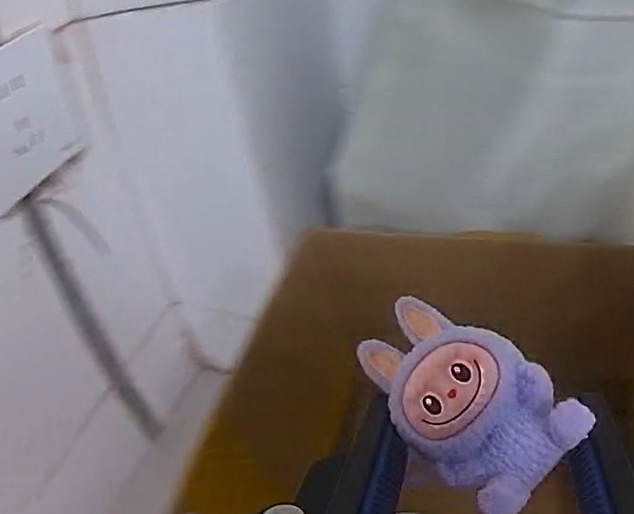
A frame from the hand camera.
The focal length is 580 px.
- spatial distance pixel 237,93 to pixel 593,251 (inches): 9.0
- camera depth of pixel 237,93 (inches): 13.0
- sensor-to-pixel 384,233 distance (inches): 14.1
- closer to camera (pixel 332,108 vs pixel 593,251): pixel 593,251
